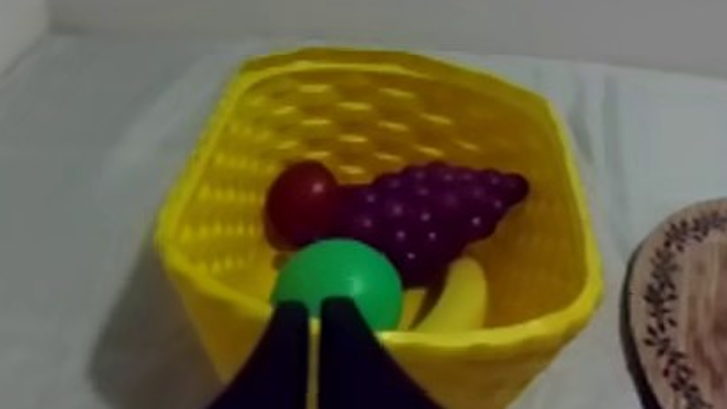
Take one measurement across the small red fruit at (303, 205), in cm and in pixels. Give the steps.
Actual size ≈ 4.3 cm
Edge pixels: (264, 205), (335, 205)
Size in the image = 335 - 264 = 71 px
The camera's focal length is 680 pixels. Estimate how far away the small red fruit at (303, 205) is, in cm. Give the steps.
Distance = focal length · actual size / size in the image = 680 · 4.3 / 71 = 41.2 cm
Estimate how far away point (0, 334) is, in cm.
35.3
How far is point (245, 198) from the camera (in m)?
0.381
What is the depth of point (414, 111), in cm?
42.0
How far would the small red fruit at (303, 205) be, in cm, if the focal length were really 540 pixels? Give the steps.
Distance = focal length · actual size / size in the image = 540 · 4.3 / 71 = 32.7 cm
